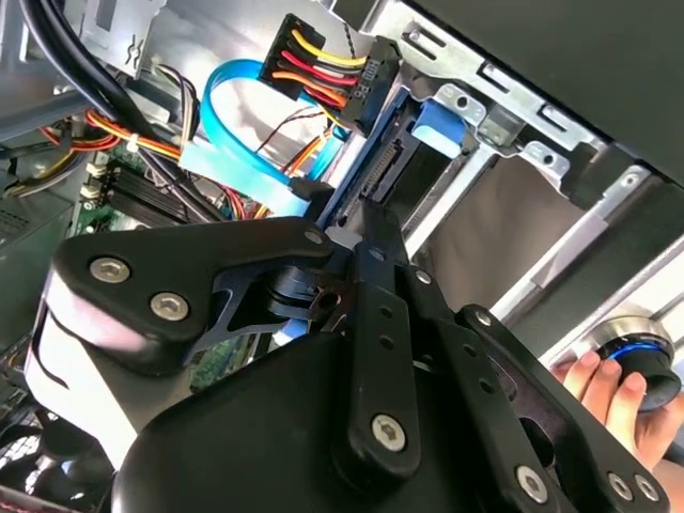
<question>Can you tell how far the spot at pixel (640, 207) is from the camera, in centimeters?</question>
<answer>13.3 cm.</answer>
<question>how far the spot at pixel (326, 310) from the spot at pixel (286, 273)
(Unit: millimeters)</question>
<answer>14 mm.</answer>
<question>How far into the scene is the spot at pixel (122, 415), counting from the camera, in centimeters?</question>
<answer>6.4 cm.</answer>
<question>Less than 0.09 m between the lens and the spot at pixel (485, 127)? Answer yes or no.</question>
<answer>No.</answer>
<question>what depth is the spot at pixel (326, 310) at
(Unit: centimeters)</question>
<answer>10.9 cm.</answer>
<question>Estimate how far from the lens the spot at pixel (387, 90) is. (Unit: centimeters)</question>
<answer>12.3 cm.</answer>
